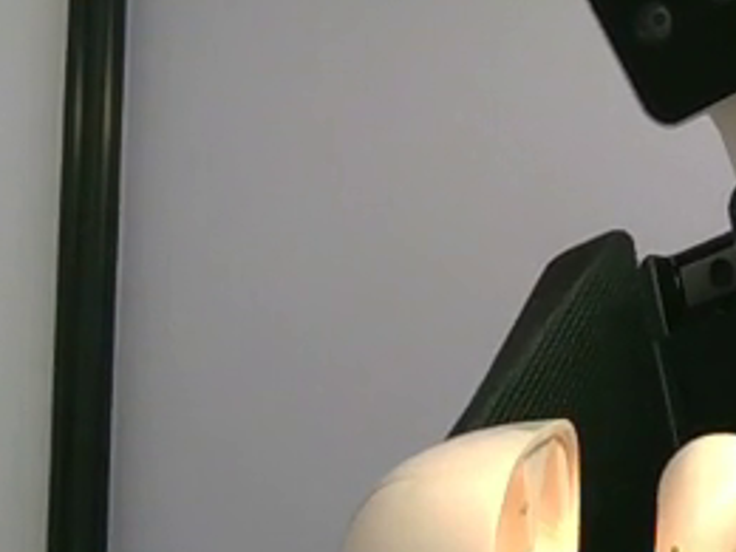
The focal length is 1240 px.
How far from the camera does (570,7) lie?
2.608 feet

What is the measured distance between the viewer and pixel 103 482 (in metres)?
0.96

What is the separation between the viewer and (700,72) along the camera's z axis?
232 mm

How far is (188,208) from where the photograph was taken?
94.4 cm

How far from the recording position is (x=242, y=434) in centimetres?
91.0

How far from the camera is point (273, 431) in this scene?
0.90m

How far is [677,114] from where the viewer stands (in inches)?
9.39

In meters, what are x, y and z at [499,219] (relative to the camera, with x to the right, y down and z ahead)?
(0.088, -0.037, 0.814)

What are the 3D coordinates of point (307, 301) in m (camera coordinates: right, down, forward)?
(-0.036, 0.017, 0.888)

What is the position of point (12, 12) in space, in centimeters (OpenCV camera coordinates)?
(-23.5, -18.3, 92.5)

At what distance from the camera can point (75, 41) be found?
0.97 m

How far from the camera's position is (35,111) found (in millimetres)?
942
